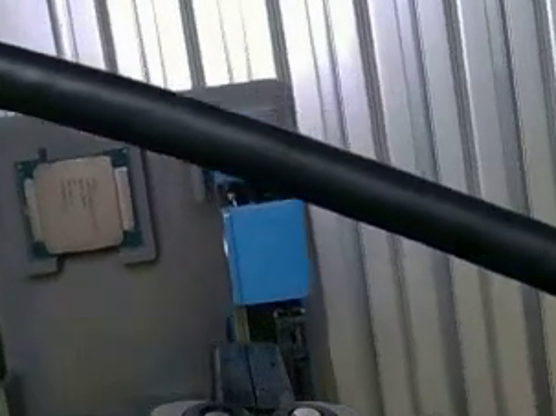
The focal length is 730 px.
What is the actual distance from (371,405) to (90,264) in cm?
15.2

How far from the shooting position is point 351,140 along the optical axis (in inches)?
13.42

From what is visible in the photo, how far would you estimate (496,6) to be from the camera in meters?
0.342

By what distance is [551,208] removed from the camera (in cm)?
35.1

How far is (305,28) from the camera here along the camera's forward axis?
335 mm

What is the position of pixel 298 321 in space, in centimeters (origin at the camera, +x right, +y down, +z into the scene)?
(0.5, 3.0, 19.3)

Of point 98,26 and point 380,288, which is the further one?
point 380,288

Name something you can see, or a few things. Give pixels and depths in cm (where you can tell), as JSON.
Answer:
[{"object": "black cable", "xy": [155, 116]}, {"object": "processor chip", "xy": [85, 204], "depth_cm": 32.0}, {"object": "disk", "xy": [265, 253], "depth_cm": 18.3}]

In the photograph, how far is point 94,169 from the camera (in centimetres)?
31.7

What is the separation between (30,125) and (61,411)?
0.461 ft

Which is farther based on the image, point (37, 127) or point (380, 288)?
point (380, 288)

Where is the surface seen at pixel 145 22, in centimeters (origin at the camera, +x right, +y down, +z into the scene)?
(-6.2, -8.7, 33.1)

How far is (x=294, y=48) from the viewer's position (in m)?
0.336

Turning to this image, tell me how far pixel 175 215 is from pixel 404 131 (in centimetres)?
11.3

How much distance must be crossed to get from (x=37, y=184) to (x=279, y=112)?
0.378 feet

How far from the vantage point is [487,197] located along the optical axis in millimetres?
348

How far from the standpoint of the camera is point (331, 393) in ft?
1.169
